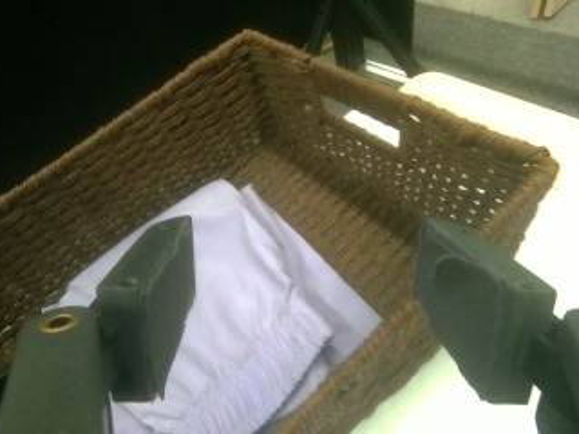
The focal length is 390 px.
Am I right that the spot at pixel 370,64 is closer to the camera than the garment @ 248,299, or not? No
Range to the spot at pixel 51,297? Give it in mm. Approximately 353 millimetres
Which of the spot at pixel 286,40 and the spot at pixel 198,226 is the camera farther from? The spot at pixel 286,40
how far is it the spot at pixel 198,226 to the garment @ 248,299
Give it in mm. Approximately 85 millimetres
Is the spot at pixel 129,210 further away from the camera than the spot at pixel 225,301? Yes
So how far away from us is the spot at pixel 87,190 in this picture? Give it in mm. Approximately 317 millimetres
